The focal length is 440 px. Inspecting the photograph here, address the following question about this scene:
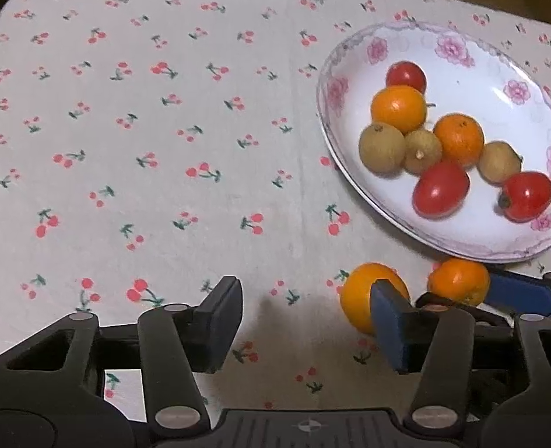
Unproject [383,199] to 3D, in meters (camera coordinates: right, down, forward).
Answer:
(0.060, -0.013, 0.237)

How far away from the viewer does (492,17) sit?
1.117 feet

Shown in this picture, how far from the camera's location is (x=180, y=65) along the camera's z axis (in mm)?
280

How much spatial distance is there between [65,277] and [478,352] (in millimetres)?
192

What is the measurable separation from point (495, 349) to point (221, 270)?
15.2 centimetres

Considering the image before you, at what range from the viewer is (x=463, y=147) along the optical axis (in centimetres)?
24.1

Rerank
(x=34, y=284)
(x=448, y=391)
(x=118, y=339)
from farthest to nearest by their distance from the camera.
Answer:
1. (x=34, y=284)
2. (x=118, y=339)
3. (x=448, y=391)

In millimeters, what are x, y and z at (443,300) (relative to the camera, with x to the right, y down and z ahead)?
(84, 40, 208)

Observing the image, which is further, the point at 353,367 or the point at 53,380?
the point at 353,367

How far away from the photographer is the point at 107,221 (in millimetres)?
223

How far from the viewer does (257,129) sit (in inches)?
10.40

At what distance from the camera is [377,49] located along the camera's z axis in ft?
0.913

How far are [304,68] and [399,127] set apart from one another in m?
0.090

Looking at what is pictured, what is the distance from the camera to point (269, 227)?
23.5 centimetres

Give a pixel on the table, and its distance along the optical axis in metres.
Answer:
(106, 144), 0.243 metres

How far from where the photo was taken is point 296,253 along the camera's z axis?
231mm

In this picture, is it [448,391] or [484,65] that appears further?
[484,65]

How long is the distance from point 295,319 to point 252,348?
27 mm
